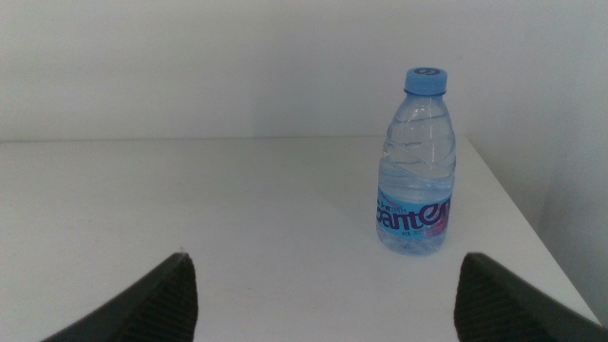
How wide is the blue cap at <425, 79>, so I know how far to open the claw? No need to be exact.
30 mm
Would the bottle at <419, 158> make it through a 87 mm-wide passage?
yes
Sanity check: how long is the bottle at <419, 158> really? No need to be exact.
166 mm
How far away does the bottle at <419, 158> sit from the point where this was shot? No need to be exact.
361 mm
